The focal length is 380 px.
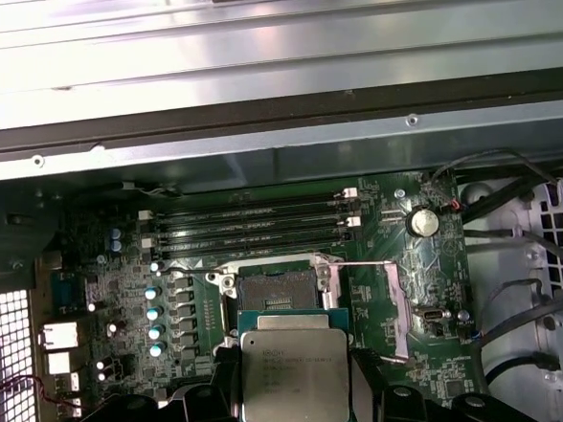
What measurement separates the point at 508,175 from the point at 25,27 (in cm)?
41.7

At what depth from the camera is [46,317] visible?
25.7cm

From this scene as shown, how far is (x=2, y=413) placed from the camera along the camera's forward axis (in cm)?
21.7

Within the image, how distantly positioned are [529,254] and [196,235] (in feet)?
0.84

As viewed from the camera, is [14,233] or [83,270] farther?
[83,270]

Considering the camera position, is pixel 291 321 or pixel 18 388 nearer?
pixel 291 321

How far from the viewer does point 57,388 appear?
257 mm

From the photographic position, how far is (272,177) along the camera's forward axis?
0.26 meters

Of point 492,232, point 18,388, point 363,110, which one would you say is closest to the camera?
point 363,110

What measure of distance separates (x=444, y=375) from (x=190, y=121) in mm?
257

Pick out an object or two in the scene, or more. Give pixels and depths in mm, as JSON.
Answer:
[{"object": "cpu cover", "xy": [397, 311], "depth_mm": 278}]

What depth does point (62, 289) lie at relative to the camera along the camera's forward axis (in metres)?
0.27

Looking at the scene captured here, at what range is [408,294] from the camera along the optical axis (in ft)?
0.92

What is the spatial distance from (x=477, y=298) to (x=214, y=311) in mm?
201

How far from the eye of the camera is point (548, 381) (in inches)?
11.17

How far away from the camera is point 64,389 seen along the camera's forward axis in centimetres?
25.8

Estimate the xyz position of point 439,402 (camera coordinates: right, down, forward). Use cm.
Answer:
(11.6, 14.0, 27.5)

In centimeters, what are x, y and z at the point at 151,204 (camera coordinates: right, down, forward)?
(-9.8, -0.5, 28.2)
